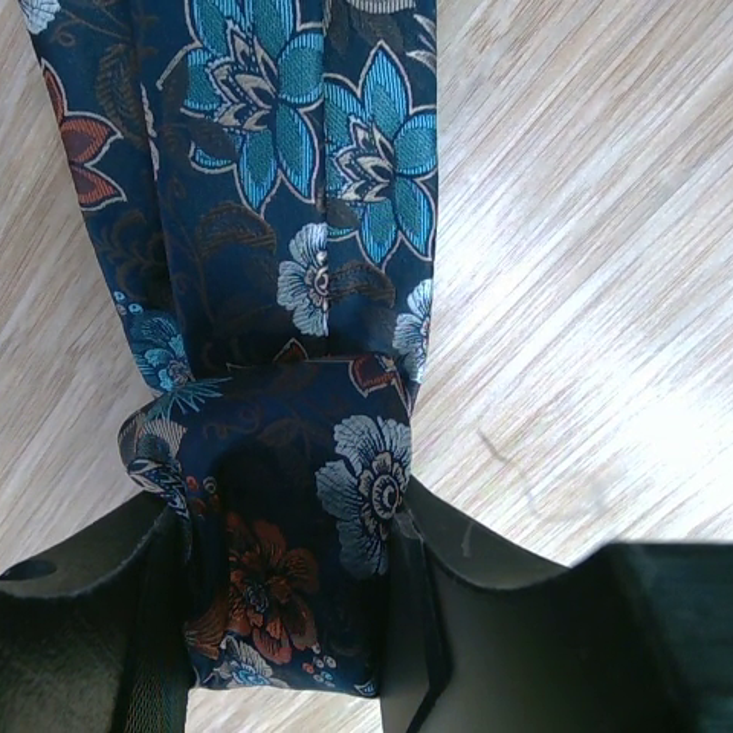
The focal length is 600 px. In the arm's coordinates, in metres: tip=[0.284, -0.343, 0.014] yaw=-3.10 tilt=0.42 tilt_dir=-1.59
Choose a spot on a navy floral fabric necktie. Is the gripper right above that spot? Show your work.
Navy floral fabric necktie: at (251, 138)
Where the gripper would land: (288, 443)
Offset right in the picture: about -0.006 m
Offset up in the picture: about 0.072 m
Picture right, in the arm's axes = (cos(yaw), sin(yaw)) = (cos(-3.10), sin(-3.10)) = (-0.999, -0.042)
Picture up, in the arm's axes = (-sin(yaw), cos(yaw)) = (0.042, -0.999)
Move = offset right * picture right + offset up * picture up = -0.006 * (-0.999, -0.042) + 0.072 * (0.042, -0.999) = (0.009, -0.072) m
Target = tip + move = (0.284, -0.343) + (0.009, -0.072) = (0.293, -0.415) m
Length of the move = sqrt(0.009^2 + (-0.072)^2) = 0.073 m
Lined up (within 0.02 m)? 0.073 >= 0.02, so no
